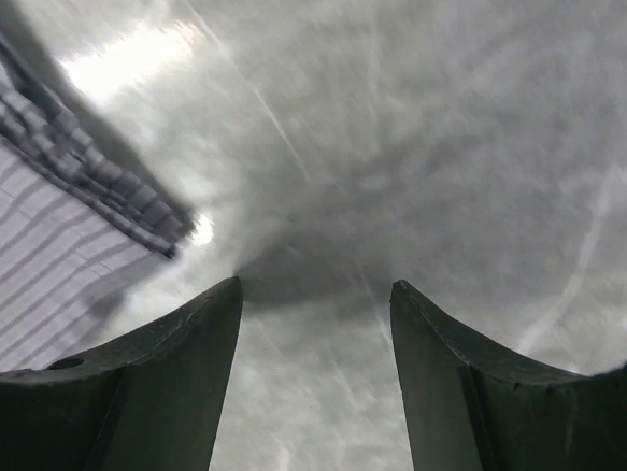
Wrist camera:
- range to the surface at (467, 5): 4.6 inches
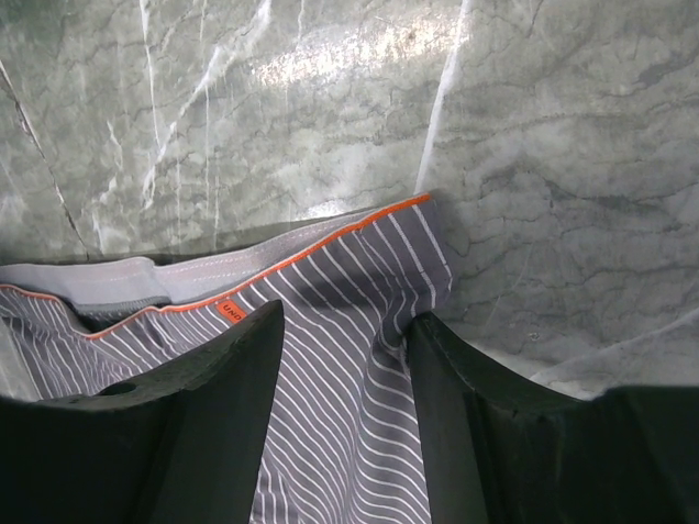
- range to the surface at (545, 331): 5.2 inches
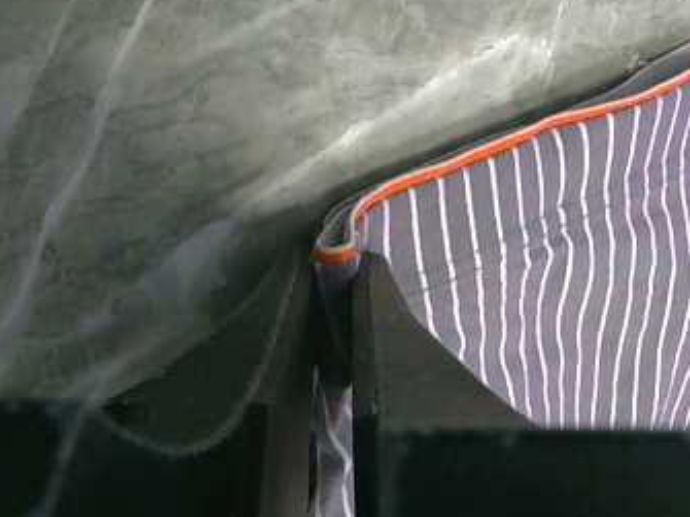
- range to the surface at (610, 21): 7.2 inches
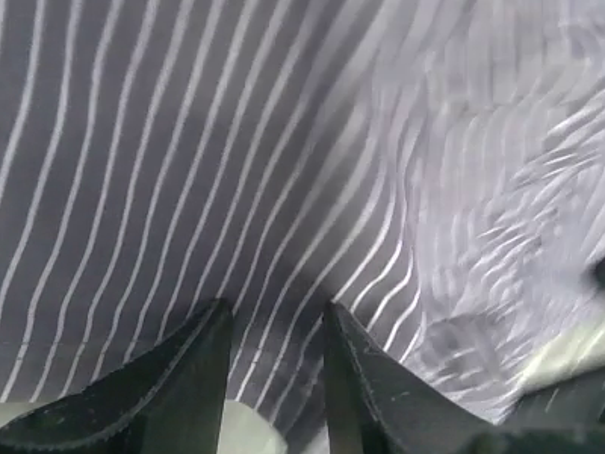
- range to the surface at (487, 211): 7.6 inches
